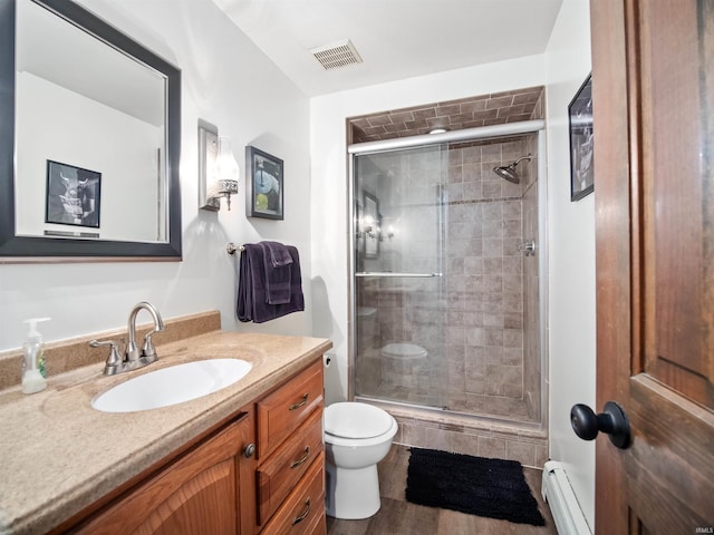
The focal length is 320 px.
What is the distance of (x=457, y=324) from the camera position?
266 cm

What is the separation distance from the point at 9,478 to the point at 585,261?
1607 millimetres

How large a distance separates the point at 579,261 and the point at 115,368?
167cm

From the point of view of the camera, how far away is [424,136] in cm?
207

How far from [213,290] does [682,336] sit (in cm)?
144

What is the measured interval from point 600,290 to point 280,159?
170 cm

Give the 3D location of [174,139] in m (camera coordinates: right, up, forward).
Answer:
(-0.69, 0.48, 1.20)

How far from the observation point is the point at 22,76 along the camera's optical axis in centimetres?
81

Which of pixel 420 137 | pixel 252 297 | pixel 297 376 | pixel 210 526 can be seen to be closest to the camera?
pixel 210 526

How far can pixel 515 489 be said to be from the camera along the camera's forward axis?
5.27 feet

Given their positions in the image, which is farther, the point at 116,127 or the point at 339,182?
the point at 339,182

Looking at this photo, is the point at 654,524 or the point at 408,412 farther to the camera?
the point at 408,412

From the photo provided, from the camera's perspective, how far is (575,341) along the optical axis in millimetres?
1349

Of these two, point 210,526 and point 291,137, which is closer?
point 210,526

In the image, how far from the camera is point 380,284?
2432 mm

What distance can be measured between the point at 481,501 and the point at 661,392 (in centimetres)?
154

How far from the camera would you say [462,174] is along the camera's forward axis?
8.60ft

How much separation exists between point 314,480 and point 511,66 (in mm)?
2316

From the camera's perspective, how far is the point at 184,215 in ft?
4.13

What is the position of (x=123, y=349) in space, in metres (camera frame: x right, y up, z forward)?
(-0.74, -0.26, 1.00)

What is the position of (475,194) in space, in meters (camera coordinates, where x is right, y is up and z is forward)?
(0.97, 0.60, 2.59)

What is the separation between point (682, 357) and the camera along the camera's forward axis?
0.37 meters

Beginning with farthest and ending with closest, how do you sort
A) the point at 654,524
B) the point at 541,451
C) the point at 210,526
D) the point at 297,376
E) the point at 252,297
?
the point at 541,451 > the point at 252,297 > the point at 297,376 > the point at 210,526 > the point at 654,524
